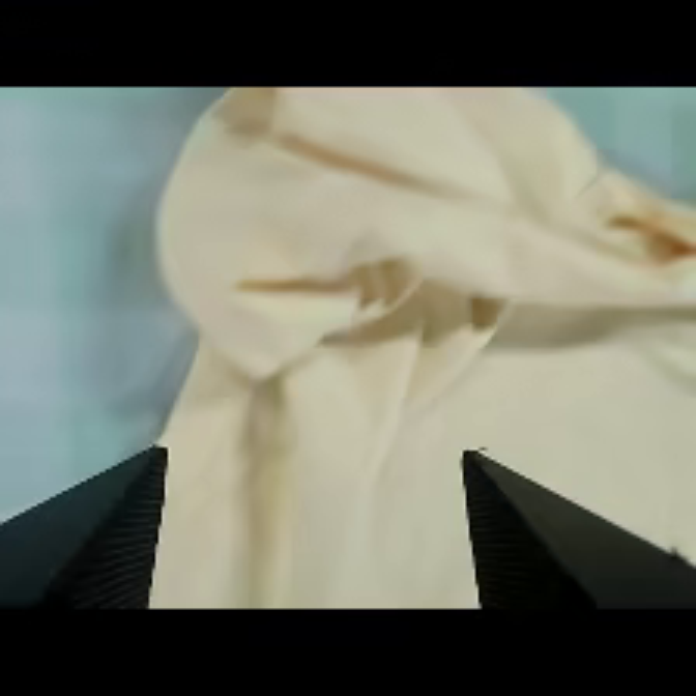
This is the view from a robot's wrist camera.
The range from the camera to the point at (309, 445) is 13 inches.
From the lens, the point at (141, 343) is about 11 inches away.
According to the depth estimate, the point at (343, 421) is 13 inches from the camera.
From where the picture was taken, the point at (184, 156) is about 11 inches away.
